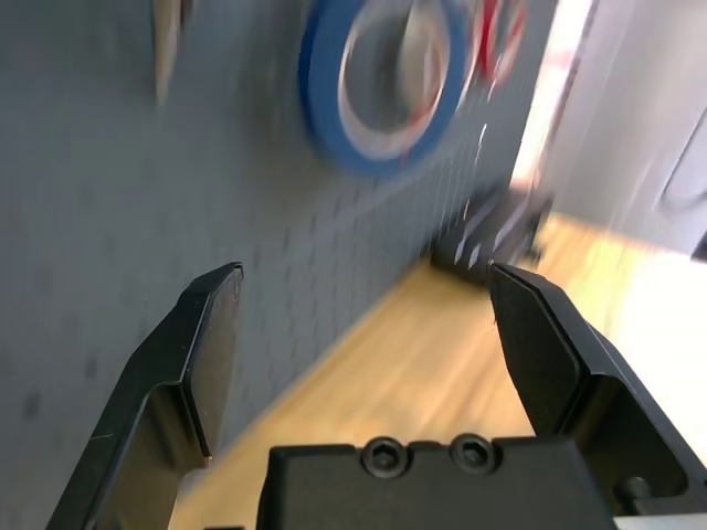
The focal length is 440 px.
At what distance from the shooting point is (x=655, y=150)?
3.024 ft

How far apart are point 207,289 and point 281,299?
17.7 centimetres

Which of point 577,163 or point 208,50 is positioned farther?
point 577,163

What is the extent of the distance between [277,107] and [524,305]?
16.1 centimetres

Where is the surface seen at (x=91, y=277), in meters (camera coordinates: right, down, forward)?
(-0.101, 0.004, 0.167)

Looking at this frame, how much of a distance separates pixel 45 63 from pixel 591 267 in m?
0.53

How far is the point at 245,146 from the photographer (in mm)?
208

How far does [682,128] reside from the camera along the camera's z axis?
2.867ft

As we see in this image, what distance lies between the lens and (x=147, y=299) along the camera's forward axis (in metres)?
0.19

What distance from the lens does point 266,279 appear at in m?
0.26

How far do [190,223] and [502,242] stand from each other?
0.35 m

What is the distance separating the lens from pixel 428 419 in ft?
1.07

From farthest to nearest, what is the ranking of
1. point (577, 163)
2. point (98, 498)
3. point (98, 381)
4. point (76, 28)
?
1. point (577, 163)
2. point (98, 381)
3. point (76, 28)
4. point (98, 498)

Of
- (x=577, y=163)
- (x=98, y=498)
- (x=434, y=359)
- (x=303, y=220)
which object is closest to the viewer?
(x=98, y=498)

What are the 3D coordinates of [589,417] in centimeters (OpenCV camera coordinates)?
(4.8, 3.0, 8.5)

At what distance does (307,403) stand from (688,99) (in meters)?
0.97

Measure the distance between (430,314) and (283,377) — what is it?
0.535 ft

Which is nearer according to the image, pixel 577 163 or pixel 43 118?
pixel 43 118

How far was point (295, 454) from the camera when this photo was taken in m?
0.06

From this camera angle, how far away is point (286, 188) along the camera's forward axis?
0.24 meters

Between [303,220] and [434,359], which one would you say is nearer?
[303,220]

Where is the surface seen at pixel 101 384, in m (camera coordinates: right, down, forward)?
(-0.110, 0.052, 0.190)

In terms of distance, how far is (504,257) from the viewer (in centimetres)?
44.0
